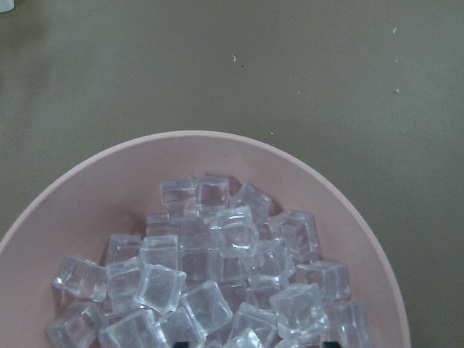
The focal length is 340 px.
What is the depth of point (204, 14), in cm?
33.7
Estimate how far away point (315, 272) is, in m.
0.187
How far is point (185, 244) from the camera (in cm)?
20.5
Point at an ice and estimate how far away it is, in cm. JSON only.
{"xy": [81, 278], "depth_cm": 20.2}
